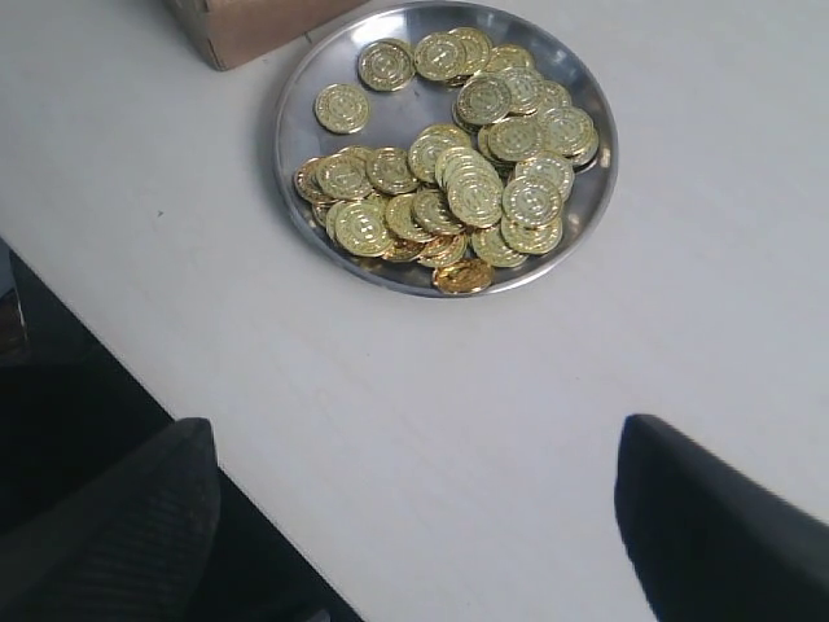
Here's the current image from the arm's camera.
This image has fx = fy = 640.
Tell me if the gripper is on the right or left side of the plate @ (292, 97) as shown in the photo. right
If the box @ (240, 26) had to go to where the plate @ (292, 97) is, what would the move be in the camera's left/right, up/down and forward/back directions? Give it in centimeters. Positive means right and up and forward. [3.0, -4.1, 0.6]
